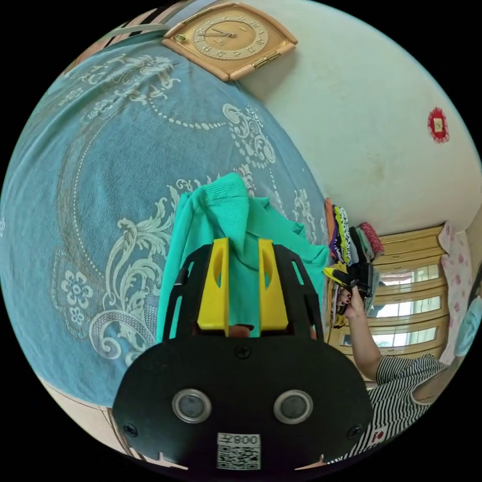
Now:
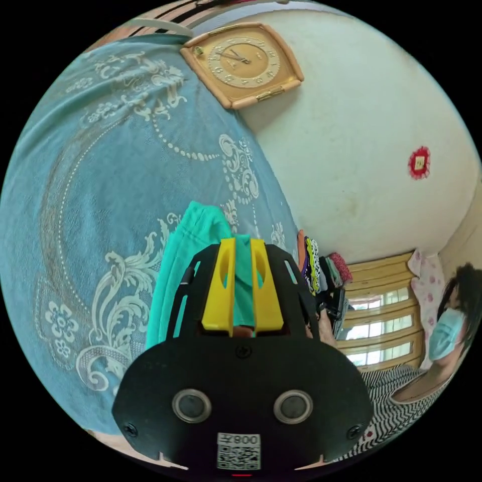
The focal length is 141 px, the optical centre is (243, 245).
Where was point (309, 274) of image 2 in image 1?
[338, 245]
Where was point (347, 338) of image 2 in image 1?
[377, 316]
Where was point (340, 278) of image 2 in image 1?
[372, 250]
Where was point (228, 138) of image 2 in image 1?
[233, 107]
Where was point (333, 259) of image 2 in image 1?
[364, 230]
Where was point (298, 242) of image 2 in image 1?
[326, 211]
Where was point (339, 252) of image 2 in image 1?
[370, 222]
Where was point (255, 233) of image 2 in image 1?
[276, 198]
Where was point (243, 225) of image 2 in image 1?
[260, 189]
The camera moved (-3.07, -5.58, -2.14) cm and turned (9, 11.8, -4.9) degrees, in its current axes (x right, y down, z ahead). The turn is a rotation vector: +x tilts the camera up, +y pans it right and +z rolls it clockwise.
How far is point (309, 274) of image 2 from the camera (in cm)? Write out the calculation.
Same point in image 1: (338, 245)
Lens distortion: too large to triangulate
Depth by eye: about 166.3 cm
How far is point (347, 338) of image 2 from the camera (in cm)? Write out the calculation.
Same point in image 1: (377, 316)
Lens distortion: too large to triangulate
Depth by eye: about 216.1 cm
